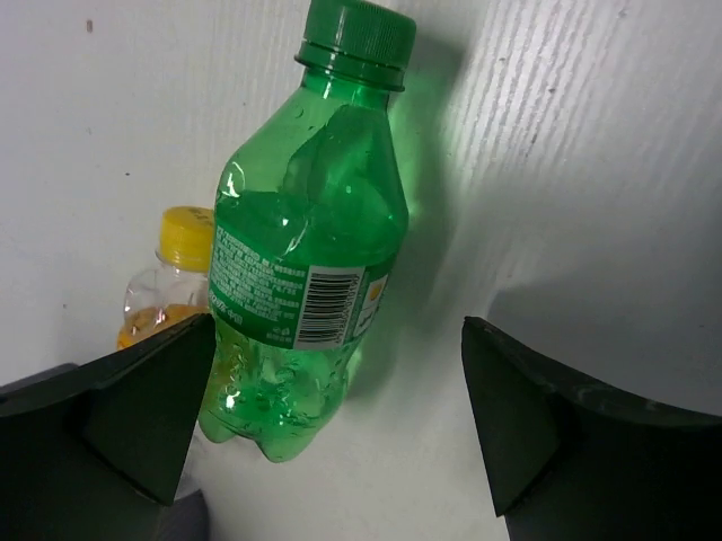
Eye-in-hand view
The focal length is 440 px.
Fingertips to the green cap: how far? (in inches) Reply in plain English. The fingertips are 3.4 in from the green cap.
Report fingertip-to-green bottle range. (in inches) Reply in plain English. 1.8 in, roughly.
